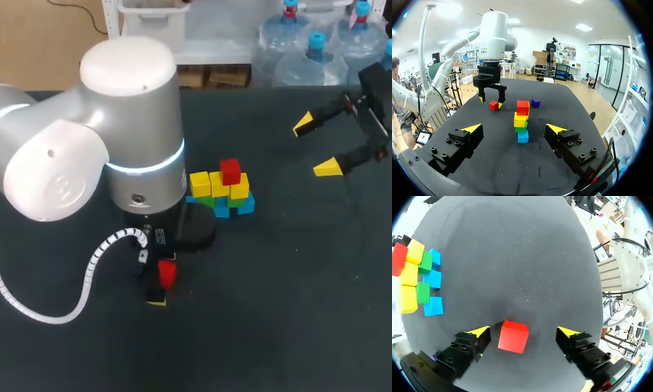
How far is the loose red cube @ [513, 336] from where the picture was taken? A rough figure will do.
~10 cm
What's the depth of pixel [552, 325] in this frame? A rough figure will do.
~13 cm
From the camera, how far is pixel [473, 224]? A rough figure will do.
~13 cm
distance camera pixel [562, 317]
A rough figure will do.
~13 cm
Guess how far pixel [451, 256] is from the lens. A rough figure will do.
~12 cm
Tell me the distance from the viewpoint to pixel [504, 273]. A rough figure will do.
~13 cm
